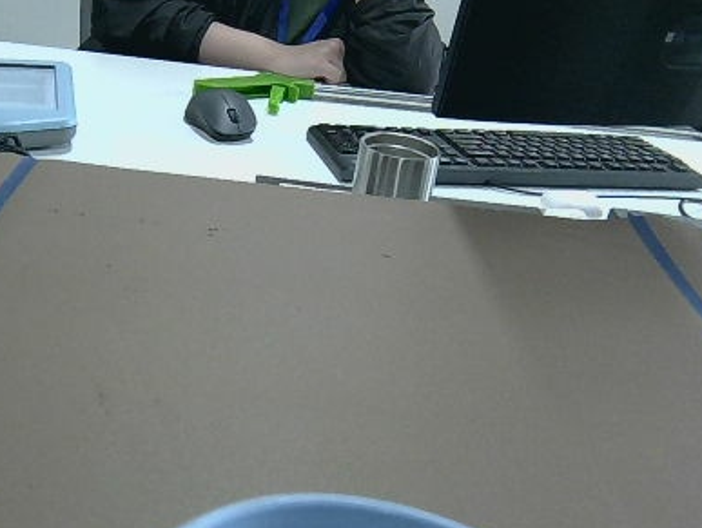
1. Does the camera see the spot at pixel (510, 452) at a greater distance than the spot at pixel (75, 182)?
no
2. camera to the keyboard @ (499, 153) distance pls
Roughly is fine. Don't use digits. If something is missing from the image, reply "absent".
nine hundred sixty-two millimetres
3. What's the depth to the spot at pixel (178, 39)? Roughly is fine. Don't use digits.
one thousand two hundred two millimetres
